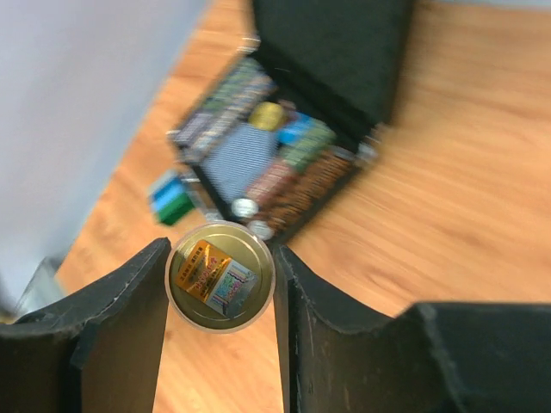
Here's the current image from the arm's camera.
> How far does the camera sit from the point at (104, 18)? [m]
Estimated at 0.658m.
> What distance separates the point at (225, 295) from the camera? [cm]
It's 13.2cm away.
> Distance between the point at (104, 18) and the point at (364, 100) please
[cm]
52.8cm
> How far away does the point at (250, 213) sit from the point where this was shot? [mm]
Approximately 510mm.
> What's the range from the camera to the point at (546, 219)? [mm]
I'd estimate 378mm.
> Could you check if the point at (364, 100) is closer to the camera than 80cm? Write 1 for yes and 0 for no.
1
